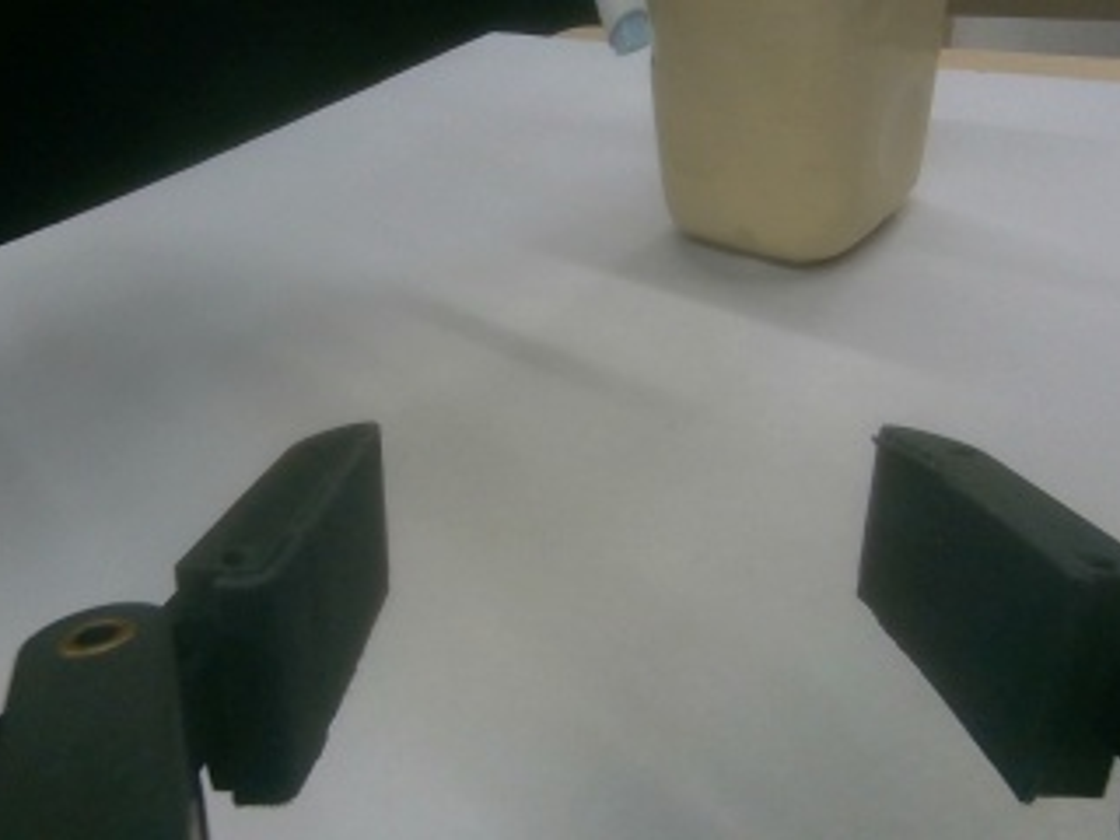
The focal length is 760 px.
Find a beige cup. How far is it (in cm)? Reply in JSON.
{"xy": [789, 78], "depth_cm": 24.1}
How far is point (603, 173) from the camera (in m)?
0.39
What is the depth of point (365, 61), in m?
1.30
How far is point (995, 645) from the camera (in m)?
0.08
